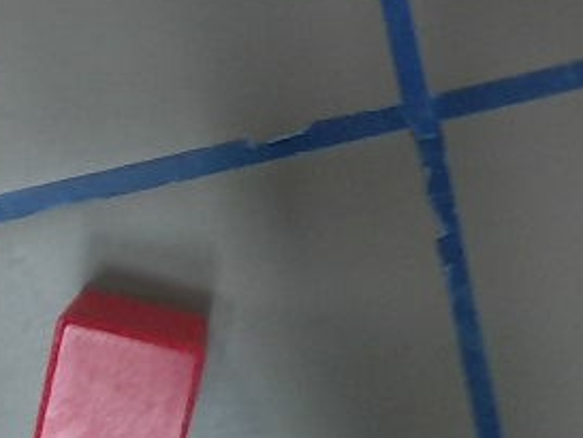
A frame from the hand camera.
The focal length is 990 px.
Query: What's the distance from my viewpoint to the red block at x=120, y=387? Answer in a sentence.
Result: The photo places the red block at x=120, y=387 at a depth of 27.9 cm.
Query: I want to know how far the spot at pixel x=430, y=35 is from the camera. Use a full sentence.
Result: The distance between the camera and the spot at pixel x=430, y=35 comes out to 29.9 cm.
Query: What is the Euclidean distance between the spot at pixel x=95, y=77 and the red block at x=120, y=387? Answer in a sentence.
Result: The spot at pixel x=95, y=77 and the red block at x=120, y=387 sit about 9.1 cm from each other.
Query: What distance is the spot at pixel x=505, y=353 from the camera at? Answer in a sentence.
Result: The range from the camera to the spot at pixel x=505, y=353 is 31.2 cm.
